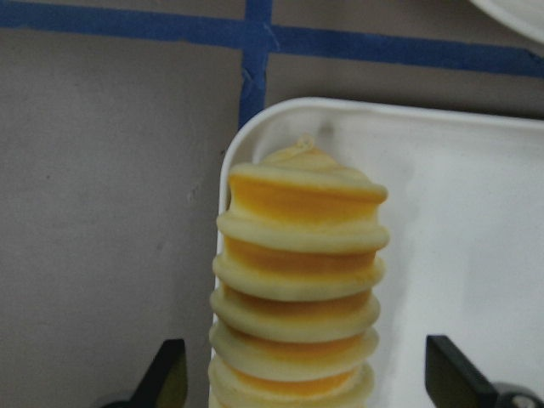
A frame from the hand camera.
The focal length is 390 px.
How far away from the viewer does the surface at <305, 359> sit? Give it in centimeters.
about 13.9 cm
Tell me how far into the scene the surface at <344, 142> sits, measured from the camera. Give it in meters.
about 0.158 m
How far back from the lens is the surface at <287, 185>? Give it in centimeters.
about 12.8 cm
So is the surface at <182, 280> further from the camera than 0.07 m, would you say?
yes
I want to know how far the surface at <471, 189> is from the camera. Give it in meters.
about 0.162 m
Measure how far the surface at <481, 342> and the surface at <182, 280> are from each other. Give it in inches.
about 5.6 in
